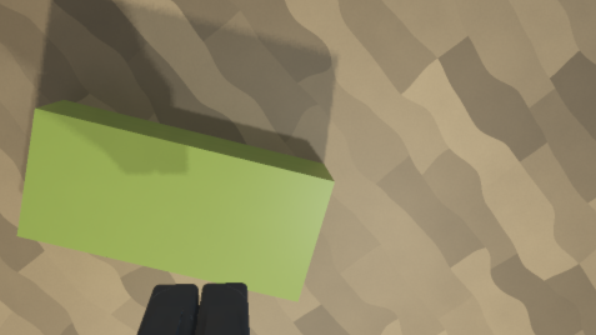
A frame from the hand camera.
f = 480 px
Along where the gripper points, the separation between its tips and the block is 7.0 cm.
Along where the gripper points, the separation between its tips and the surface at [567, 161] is 9.2 cm.
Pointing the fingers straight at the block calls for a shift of 1.6 cm to the left and 1.0 cm up.
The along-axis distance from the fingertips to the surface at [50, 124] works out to 7.0 cm.
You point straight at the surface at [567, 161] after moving 15.2 cm to the right and 1.9 cm up.
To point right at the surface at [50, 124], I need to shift 6.1 cm to the left and 3.9 cm up.
